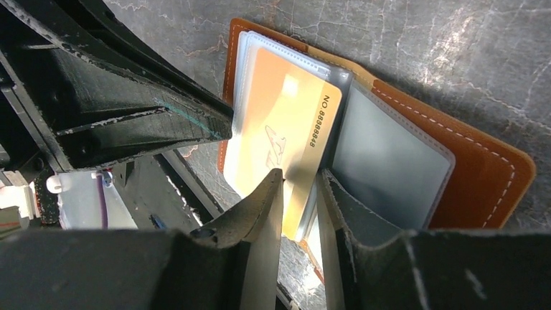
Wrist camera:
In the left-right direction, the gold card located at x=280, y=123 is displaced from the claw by 1 centimetre to the left.
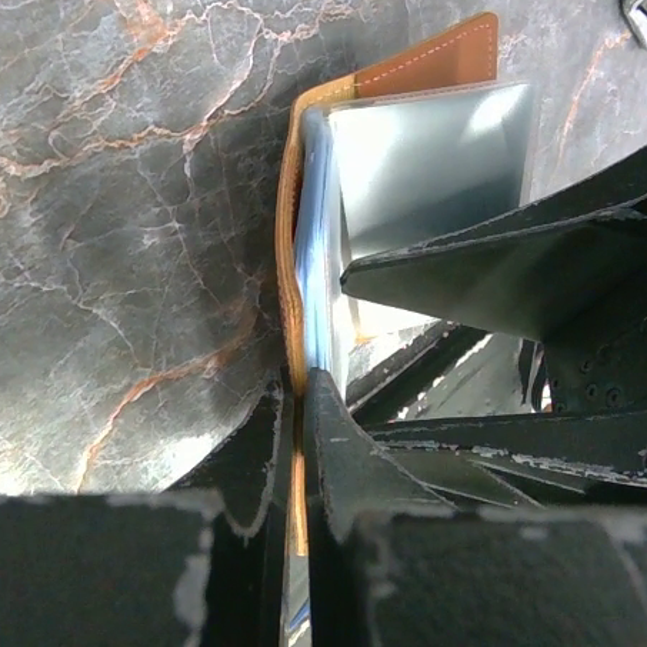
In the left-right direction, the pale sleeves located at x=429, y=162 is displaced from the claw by 4 centimetres to the right.
